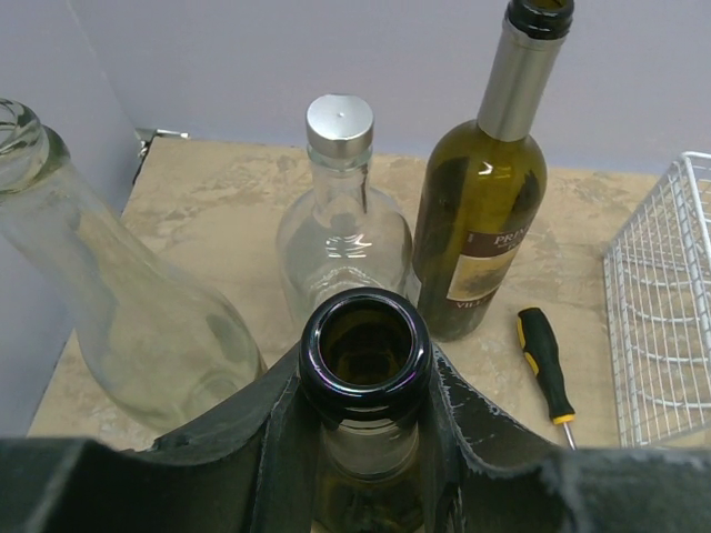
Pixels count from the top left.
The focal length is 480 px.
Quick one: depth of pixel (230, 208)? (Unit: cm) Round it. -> 51
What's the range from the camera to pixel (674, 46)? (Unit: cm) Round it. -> 41
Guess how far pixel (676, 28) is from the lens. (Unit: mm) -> 398
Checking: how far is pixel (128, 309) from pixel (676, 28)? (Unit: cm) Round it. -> 48
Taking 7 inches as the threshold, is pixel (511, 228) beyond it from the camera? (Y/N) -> Y.
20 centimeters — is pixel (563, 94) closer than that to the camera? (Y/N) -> N.
